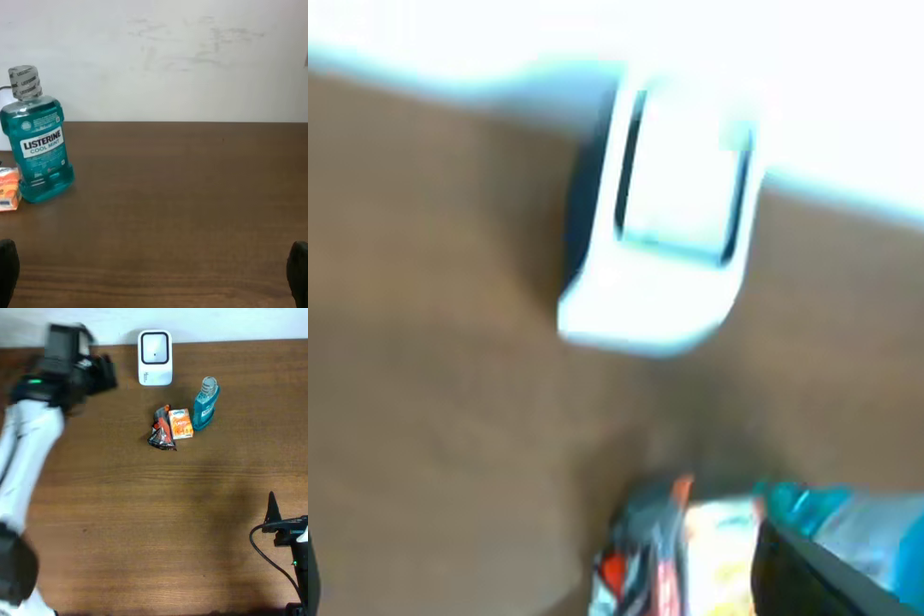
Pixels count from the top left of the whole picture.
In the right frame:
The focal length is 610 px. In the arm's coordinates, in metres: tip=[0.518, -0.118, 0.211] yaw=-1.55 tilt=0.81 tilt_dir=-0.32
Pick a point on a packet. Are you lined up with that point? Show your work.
Packet: at (636, 584)
Going straight down, the gripper lands at: (383, 536)
Offset right in the image ≈ 0.122 m
Offset up in the image ≈ -0.023 m
Image right, in the arm's axes = (cos(yaw), sin(yaw)) = (cos(-1.55), sin(-1.55)) = (0.021, -1.000)
Image up, in the arm's axes = (-sin(yaw), cos(yaw)) = (1.000, 0.021)
Move = offset right · image right + offset up · image up = 0.122 · (0.021, -1.000) + (-0.023) · (1.000, 0.021) = (-0.020, -0.122) m
Goal = tip + move = (0.518, -0.118) + (-0.020, -0.122) = (0.498, -0.240) m
Length of the move = √((-0.020)² + (-0.122)²) = 0.124 m
Lined up (within 0.02 m)? 0.124 ≥ 0.02, so no
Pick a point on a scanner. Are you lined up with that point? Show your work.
Scanner: at (669, 217)
Going straight down, the gripper lands at: (383, 536)
Offset right in the image ≈ 0.122 m
Offset up in the image ≈ 0.157 m
Image right, in the arm's axes = (cos(yaw), sin(yaw)) = (cos(-1.55), sin(-1.55)) = (0.021, -1.000)
Image up, in the arm's axes = (-sin(yaw), cos(yaw)) = (1.000, 0.021)
Move = offset right · image right + offset up · image up = 0.122 · (0.021, -1.000) + 0.157 · (1.000, 0.021) = (0.160, -0.119) m
Goal = tip + move = (0.518, -0.118) + (0.160, -0.119) = (0.678, -0.237) m
Length of the move = √(0.160² + (-0.119)²) = 0.199 m
Lined up (within 0.02 m)? 0.199 ≥ 0.02, so no
